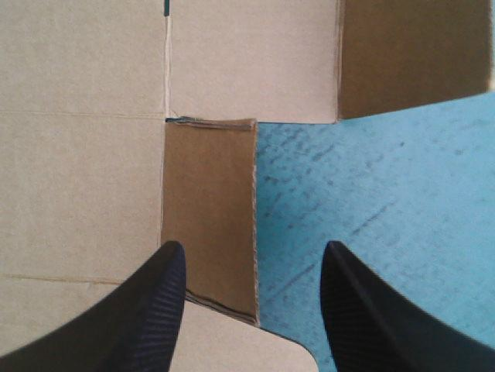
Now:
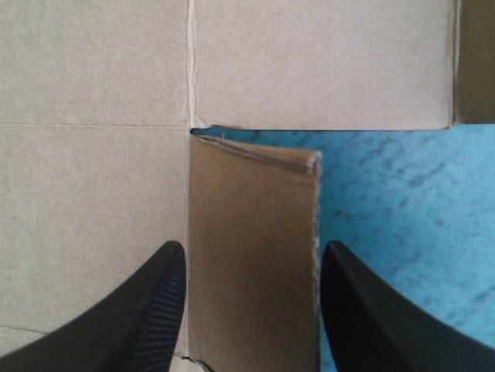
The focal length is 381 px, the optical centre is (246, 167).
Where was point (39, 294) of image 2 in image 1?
[36, 246]
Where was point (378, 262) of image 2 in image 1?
[293, 210]
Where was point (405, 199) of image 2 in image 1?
[310, 168]
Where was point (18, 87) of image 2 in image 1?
[26, 83]
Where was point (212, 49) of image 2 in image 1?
[183, 64]
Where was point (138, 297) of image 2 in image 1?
on the gripper
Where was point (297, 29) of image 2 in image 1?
[242, 54]
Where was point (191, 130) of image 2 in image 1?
[166, 119]
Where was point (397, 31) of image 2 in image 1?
[305, 60]
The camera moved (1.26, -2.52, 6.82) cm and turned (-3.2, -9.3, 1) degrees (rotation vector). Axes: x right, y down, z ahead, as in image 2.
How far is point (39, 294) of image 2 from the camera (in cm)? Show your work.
In image 1: (36, 246)
Lens distortion: small
Corrected for the turn = (36, 246) rotated by (3.2, 9.3, -1) degrees = (113, 222)
Parallax in x = 113 - 39 = 74 px
Pixels from centre = 113 - 246 = -133 px
Depth = (focal length * move right - pixels from centre * move ahead) / parallax = (381 * 1.26 - (-133) * 6.82) / 74 = (480.06 - (-907.06)) / 74 = 1387.12 / 74 = 18.7 cm
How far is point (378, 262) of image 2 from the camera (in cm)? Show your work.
In image 1: (293, 210)
Lens distortion: small
Corrected for the turn = (293, 210) rotated by (3.2, 9.3, -1) degrees = (358, 188)
Parallax in y = 188 - 262 = -74 px
Pixels from centre = 188 - 167 = 21 px
Depth = (focal length * move down - pixels from centre * move ahead) / parallax = (381 * (-2.52) - 21 * 6.82) / (-74) = (-960.12 - 143.22) / (-74) = -1103.34 / (-74) = 14.9 cm
